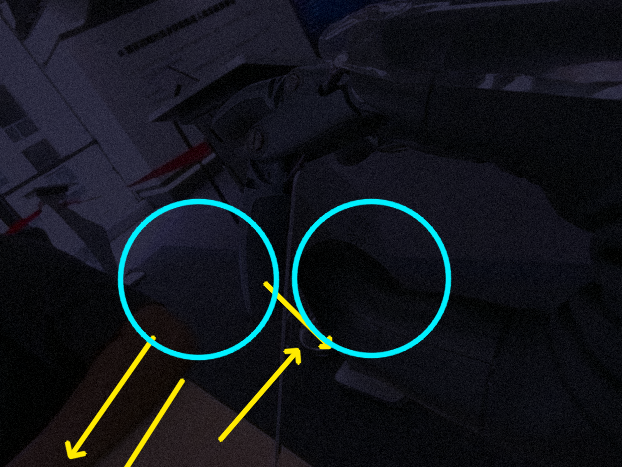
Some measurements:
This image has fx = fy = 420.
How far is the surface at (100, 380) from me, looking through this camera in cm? Somewhere near 46.9 cm.
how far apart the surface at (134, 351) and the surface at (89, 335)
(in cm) Best guess: 5.7 cm.
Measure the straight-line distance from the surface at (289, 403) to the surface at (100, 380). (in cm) 103.8 cm
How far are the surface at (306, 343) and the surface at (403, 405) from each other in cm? I get 52.4 cm.
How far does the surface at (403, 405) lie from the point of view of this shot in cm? Its depth is about 116.7 cm.
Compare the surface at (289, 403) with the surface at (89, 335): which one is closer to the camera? Looks like the surface at (89, 335).
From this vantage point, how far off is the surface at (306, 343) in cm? Depth: 161.0 cm.
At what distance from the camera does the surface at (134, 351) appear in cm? Somewhere near 48.7 cm.
